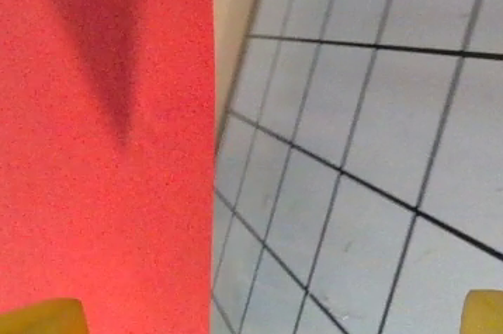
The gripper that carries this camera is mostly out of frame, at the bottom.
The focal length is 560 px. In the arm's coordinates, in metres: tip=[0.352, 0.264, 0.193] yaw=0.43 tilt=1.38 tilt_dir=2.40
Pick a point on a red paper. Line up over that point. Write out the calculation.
Red paper: pixel (66, 66)
Spot straight below the gripper: right of the image
Offset right in the image ≈ -0.020 m
Offset up in the image ≈ 0.059 m
Image right, in the arm's axes = (cos(yaw), sin(yaw)) = (cos(0.43), sin(0.43)) = (0.909, 0.417)
Image up, in the arm's axes = (-sin(yaw), cos(yaw)) = (-0.417, 0.909)
Move = offset right × image right + offset up × image up = -0.020 × (0.909, 0.417) + 0.059 × (-0.417, 0.909) = (-0.043, 0.045) m
Target = tip + move = (0.352, 0.264) + (-0.043, 0.045) = (0.309, 0.309) m
Distance to move = √((-0.043)² + 0.045²) = 0.062 m
Already lined up (within 0.02 m)? 0.062 ≥ 0.02, so no
